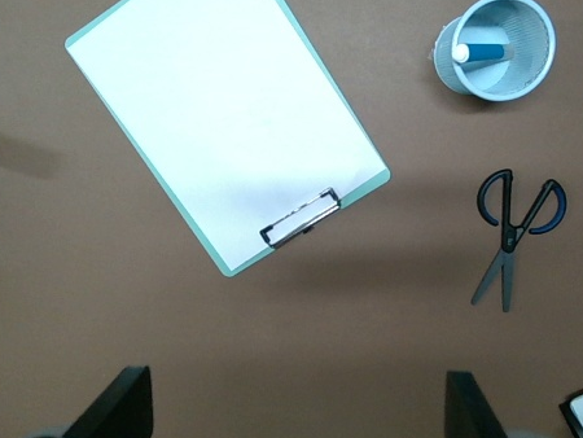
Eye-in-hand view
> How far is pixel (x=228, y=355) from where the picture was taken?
608 millimetres
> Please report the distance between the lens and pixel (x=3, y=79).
561 millimetres
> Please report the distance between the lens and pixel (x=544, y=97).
505 millimetres
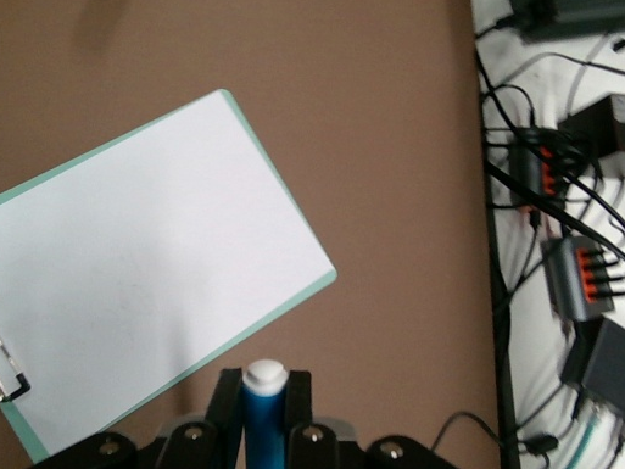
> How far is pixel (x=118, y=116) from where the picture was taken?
436 millimetres
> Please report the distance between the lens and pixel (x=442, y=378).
491 millimetres
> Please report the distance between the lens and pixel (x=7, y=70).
415 millimetres
